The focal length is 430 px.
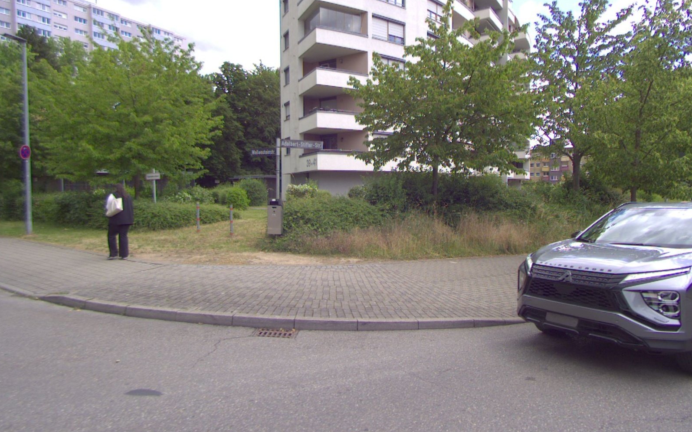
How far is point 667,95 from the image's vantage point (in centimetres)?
911

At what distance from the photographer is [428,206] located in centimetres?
1324

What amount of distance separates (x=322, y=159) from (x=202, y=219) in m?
14.6

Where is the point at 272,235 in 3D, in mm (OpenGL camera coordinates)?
(-1800, -447, -10540)

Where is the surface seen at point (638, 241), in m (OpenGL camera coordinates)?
(3.52, -0.30, -5.13)

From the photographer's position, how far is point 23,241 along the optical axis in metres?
12.0

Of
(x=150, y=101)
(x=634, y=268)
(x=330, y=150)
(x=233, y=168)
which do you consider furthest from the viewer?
(x=233, y=168)

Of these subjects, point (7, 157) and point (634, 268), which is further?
point (7, 157)

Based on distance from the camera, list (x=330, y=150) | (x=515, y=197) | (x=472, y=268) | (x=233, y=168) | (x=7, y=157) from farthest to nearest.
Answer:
1. (x=233, y=168)
2. (x=330, y=150)
3. (x=7, y=157)
4. (x=515, y=197)
5. (x=472, y=268)

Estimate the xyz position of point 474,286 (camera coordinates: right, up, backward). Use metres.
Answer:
(2.29, -1.20, -7.63)

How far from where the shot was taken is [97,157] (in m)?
14.3

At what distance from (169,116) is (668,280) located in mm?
16005

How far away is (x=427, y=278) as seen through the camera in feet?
25.9

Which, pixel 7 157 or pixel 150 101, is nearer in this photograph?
pixel 150 101

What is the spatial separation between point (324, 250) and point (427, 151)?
4.62 meters

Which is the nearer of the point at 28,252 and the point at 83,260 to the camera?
the point at 83,260

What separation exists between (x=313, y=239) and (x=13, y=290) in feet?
18.8

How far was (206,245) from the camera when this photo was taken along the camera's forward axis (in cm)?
1064

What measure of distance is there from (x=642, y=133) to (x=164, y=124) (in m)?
13.4

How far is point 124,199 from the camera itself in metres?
9.55

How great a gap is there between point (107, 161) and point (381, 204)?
31.9ft

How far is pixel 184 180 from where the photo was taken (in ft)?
56.7

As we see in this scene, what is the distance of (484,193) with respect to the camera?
550 inches
